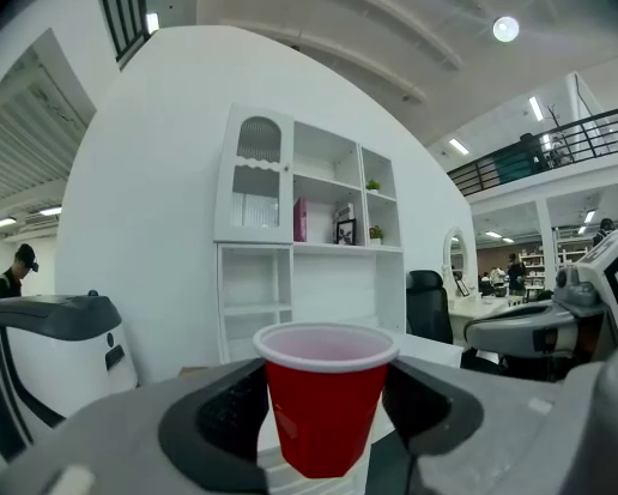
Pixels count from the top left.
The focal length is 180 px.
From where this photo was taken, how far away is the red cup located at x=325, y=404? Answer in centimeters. ~7.3 cm.
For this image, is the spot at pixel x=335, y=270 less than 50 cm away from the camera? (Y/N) N.
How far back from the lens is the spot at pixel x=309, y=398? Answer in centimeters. ~7.5 cm.
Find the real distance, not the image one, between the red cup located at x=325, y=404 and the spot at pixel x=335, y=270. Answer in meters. ~1.008 m.
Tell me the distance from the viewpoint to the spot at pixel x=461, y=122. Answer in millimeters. ~2864 mm.
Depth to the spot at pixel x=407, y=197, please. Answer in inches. ~56.4 in.
